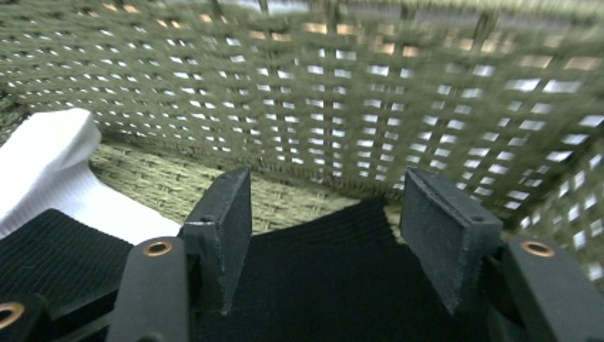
Between the surface at <564, 280> and the surface at <363, 106>, the one that lies farther from the camera is the surface at <363, 106>.
The distance from the camera to the black sock at <321, 278> is 16.1 cm.
Of the surface at <288, 42> and the surface at <321, 242>, the one nearer the lens is the surface at <288, 42>.
The surface at <267, 242> is farther from the camera than the surface at <490, 261> by 10.9 cm.
The distance from the camera to the surface at <401, 294> is 15.2 cm.
